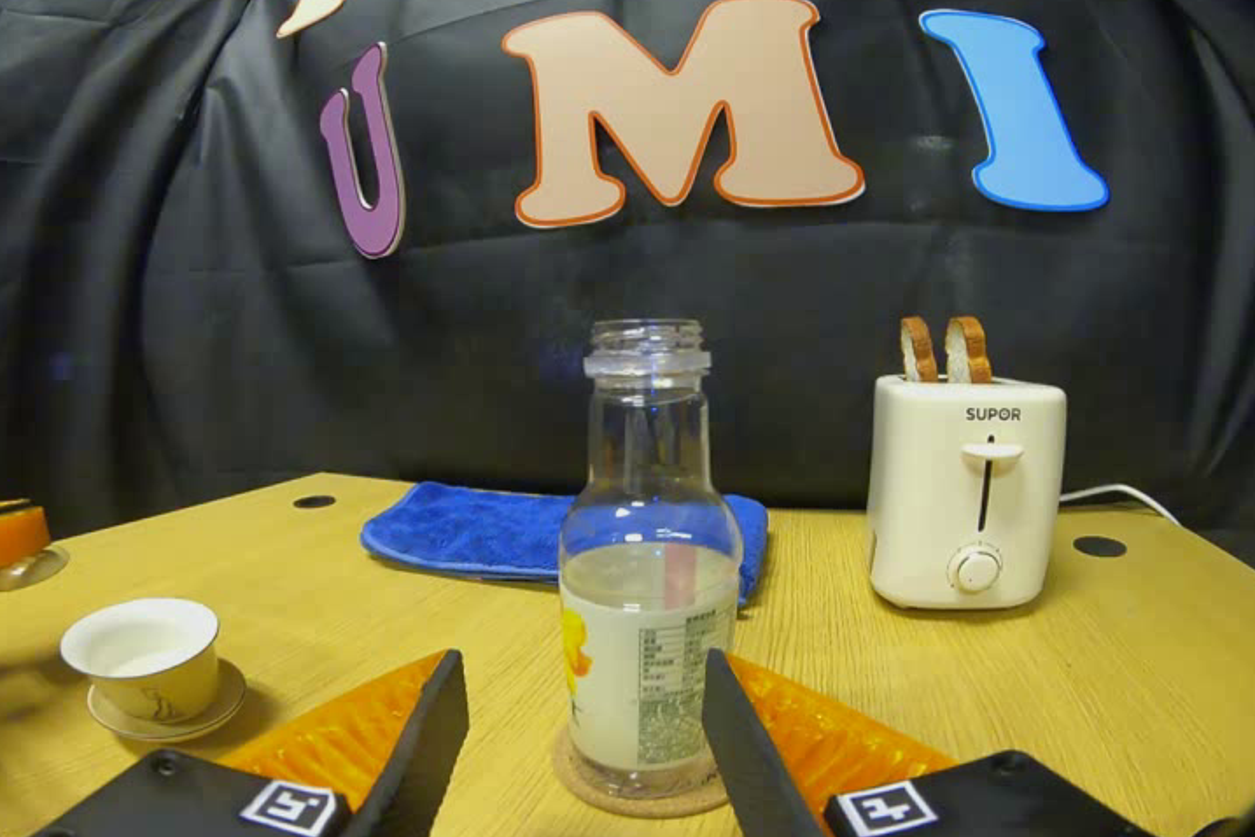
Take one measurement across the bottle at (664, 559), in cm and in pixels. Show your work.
Real size ≈ 5.5 cm
Opposite edges: (560, 559), (741, 559)
Size in the image = 741 − 560 = 181 px
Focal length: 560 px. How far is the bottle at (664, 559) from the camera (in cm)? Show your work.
Depth = focal length × real size ÷ size in the image = 560 × 5.5 ÷ 181 = 17.0 cm
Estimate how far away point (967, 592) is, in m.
0.278
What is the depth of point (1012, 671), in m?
0.214
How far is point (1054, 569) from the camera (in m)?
0.318
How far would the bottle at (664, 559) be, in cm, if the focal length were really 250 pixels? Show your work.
Depth = focal length × real size ÷ size in the image = 250 × 5.5 ÷ 181 = 7.6 cm
